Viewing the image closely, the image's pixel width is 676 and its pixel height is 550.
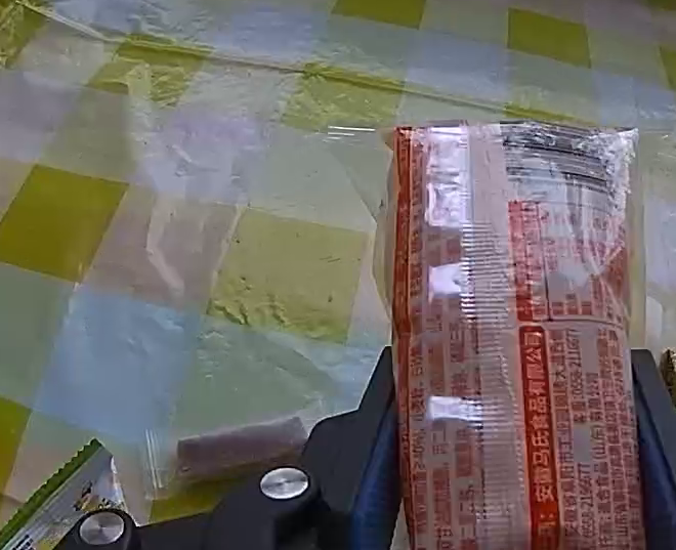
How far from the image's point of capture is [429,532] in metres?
0.087

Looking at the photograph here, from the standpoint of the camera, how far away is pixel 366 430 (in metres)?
0.095

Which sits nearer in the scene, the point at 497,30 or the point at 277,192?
the point at 277,192

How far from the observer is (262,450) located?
20.4 centimetres

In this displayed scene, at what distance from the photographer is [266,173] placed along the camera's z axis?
11.36 inches

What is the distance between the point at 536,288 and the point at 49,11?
358mm

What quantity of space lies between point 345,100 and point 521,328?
24.8 cm

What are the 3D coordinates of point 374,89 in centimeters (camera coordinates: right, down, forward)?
(1.7, -9.8, 32.8)

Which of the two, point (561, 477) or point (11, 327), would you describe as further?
point (11, 327)

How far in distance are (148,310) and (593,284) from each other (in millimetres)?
189

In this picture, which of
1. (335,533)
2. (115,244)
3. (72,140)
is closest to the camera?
(335,533)

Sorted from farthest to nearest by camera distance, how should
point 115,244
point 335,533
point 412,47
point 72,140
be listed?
point 412,47 → point 72,140 → point 115,244 → point 335,533

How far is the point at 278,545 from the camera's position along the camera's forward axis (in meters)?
0.076

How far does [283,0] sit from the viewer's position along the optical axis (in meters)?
0.376

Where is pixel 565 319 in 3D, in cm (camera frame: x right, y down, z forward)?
(3.6, 0.7, 9.5)

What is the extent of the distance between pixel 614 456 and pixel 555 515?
0.013m

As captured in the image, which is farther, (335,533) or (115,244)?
(115,244)

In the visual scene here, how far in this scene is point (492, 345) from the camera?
0.314 feet

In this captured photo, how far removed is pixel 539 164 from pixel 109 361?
0.184m

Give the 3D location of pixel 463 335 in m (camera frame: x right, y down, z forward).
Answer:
(0.019, 0.010, 0.097)

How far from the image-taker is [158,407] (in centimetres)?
22.2

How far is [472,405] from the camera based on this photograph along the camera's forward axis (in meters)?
0.093

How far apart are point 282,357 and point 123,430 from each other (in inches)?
2.62
